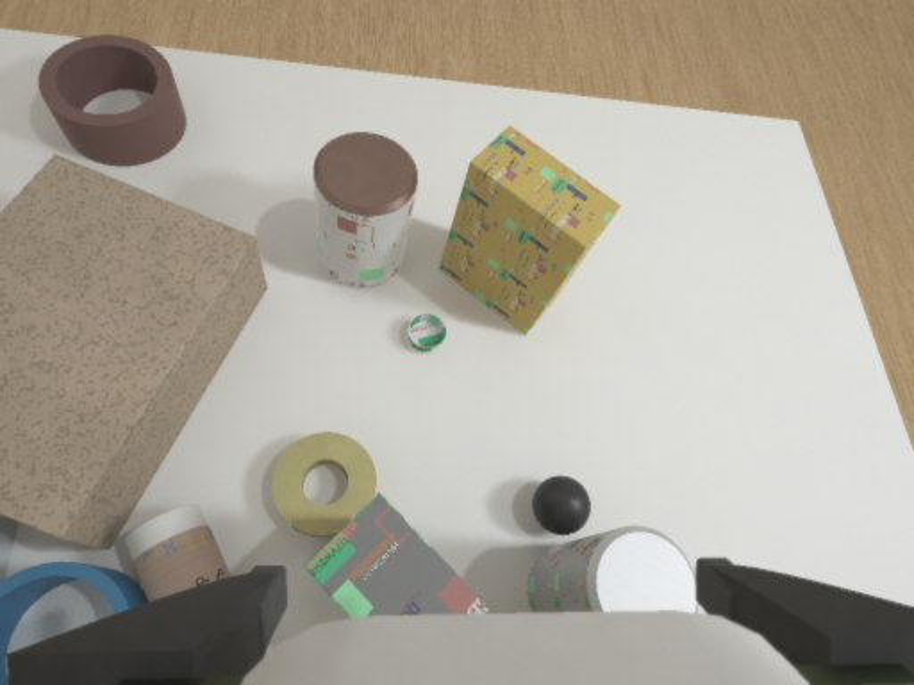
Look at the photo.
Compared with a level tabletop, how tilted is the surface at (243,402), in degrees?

0°.

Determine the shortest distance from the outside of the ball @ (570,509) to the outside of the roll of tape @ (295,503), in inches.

4.5 in.

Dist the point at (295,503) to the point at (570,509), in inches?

7.5 in.

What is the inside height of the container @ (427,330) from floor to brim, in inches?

0.5 in.

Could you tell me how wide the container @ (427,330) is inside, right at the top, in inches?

1.2 in.

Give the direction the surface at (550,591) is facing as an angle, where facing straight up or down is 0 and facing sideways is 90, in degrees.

90°.

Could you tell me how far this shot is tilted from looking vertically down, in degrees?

26°.

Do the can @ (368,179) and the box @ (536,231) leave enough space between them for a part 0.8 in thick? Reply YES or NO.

YES.

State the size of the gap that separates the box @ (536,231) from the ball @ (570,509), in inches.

4.9 in.

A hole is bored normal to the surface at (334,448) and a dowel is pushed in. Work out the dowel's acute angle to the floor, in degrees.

90°.

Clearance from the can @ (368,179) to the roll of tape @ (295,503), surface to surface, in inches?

5.1 in.

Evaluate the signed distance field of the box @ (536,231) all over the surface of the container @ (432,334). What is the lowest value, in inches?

1.7 in.

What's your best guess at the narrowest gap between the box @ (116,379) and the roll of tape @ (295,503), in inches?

3.0 in.

